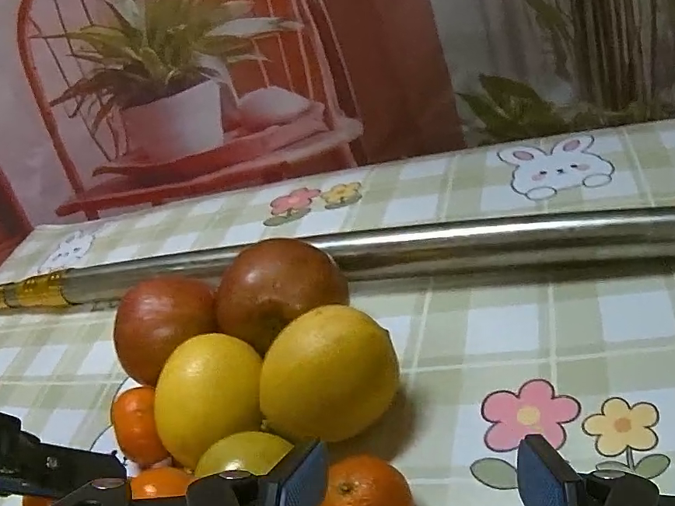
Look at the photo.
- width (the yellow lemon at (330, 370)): 6 centimeters.
